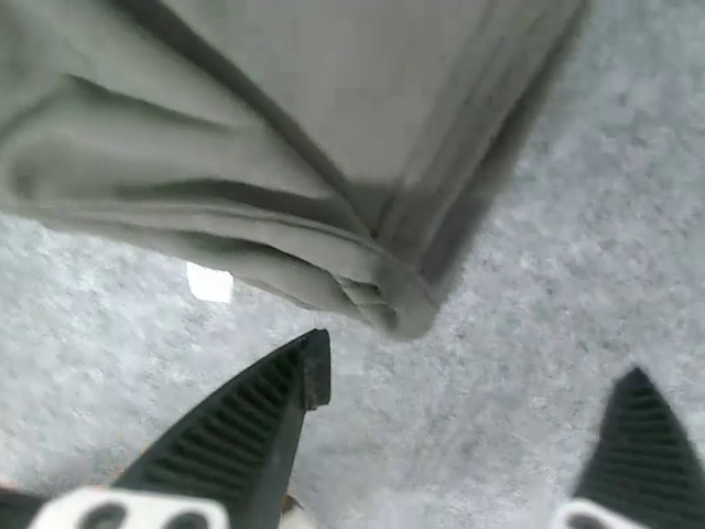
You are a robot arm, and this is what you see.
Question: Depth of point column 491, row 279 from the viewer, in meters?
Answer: 0.181 meters

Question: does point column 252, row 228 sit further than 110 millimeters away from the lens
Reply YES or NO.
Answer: YES

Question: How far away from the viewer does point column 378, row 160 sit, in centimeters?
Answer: 16.2 centimeters

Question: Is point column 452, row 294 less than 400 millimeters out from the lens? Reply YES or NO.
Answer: YES

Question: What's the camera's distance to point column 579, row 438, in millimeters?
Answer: 217 millimeters

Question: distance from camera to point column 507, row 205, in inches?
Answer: 6.6 inches

